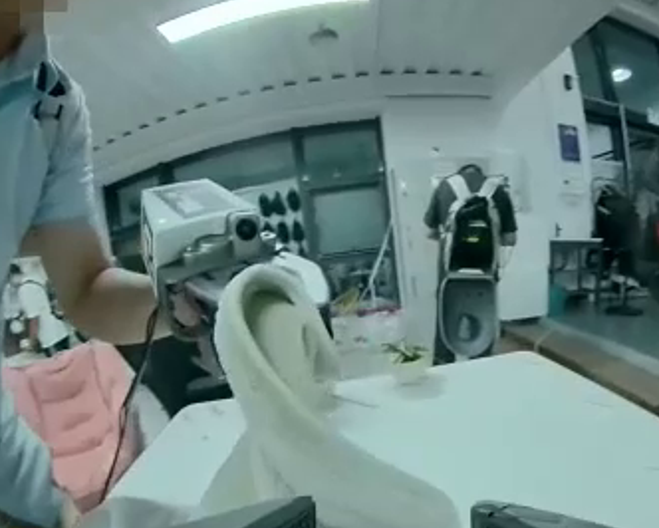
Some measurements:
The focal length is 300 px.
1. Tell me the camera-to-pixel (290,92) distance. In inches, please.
126
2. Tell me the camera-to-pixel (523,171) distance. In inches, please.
108
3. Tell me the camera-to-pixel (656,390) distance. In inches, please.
35
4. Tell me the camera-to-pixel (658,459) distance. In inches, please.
6
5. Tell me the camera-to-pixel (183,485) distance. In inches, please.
11
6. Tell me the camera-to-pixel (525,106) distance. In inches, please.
116
